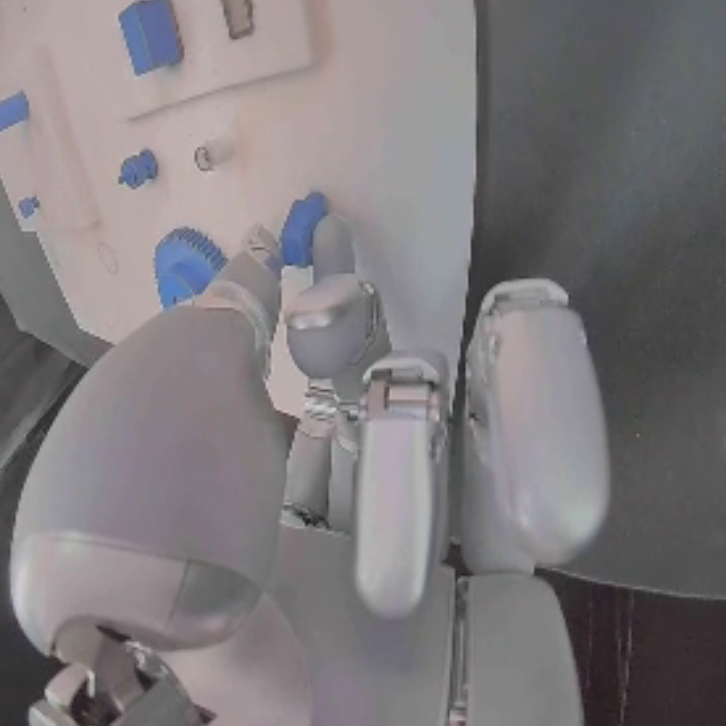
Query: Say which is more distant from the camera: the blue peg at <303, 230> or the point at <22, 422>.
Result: The point at <22, 422>
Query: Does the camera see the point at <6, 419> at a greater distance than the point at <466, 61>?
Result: Yes
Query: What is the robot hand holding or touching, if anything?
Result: The robot hand's fingertips are at a small blue object.
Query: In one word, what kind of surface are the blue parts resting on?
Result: Table
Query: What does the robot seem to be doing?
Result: Picking up a small part
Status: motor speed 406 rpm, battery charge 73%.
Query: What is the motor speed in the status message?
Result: The motor speed is 406 rpm.
